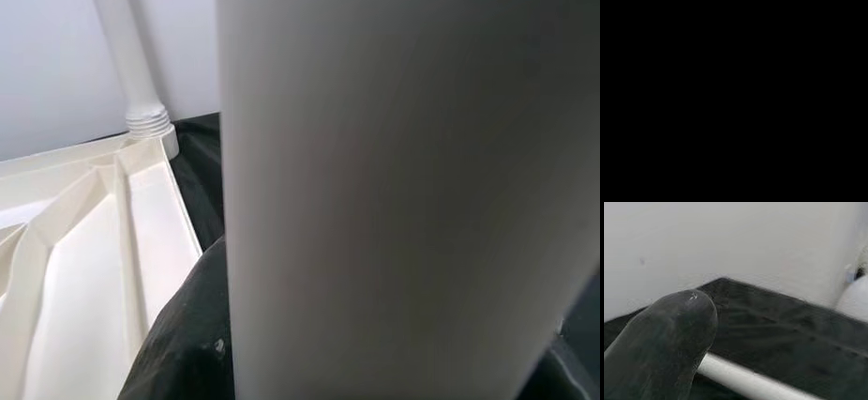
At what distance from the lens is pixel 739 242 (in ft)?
2.746

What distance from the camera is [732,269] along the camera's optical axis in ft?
2.779

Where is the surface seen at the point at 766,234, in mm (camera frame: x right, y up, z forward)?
(87, 188, 893)

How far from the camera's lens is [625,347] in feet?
0.225

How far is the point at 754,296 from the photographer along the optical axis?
0.787m

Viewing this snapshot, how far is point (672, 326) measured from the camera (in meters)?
0.076

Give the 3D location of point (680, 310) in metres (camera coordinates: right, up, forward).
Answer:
(-0.014, -0.002, 0.083)

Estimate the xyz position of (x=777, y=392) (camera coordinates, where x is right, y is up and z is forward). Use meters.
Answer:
(0.056, -0.122, 0.430)

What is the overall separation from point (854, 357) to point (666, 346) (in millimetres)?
542

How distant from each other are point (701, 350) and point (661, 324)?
0.69 inches

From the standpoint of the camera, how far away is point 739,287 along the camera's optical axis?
827 mm

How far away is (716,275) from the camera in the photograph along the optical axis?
81.6cm

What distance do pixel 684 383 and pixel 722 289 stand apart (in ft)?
2.446

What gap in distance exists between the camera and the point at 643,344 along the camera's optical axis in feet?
0.228

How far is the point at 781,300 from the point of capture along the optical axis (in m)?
0.764
